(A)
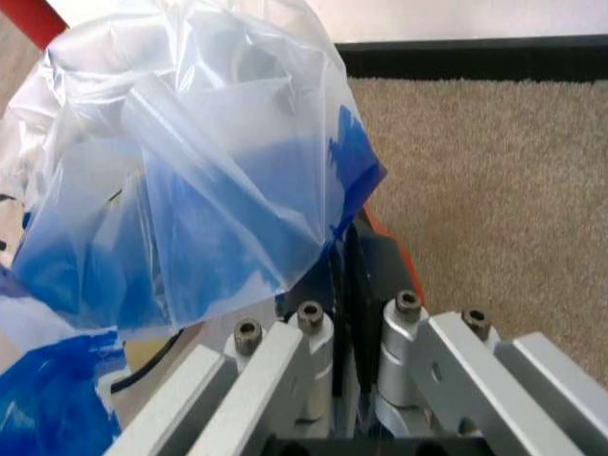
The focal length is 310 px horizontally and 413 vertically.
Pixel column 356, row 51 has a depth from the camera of 49.0 cm.
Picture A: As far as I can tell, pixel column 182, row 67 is 11.8 cm from the camera.
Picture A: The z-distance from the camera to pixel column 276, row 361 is 7.1 cm.
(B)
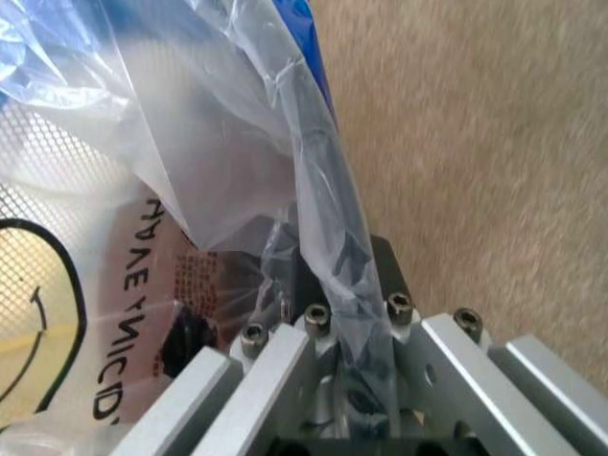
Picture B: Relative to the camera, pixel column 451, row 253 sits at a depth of 28.5 cm.
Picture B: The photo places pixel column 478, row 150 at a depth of 29.0 cm.
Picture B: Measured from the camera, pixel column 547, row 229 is 24.7 cm away.
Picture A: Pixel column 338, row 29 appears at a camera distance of 47.7 cm.
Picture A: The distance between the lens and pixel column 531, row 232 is 36.6 cm.
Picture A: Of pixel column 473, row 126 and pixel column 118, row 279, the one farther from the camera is pixel column 473, row 126.
